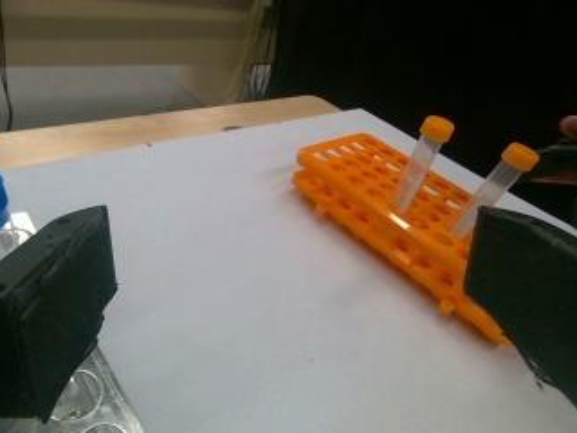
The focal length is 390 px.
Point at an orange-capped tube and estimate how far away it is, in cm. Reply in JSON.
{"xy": [518, 163], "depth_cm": 27.5}
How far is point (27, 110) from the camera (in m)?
1.77
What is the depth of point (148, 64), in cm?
165.5
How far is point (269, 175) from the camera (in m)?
0.43
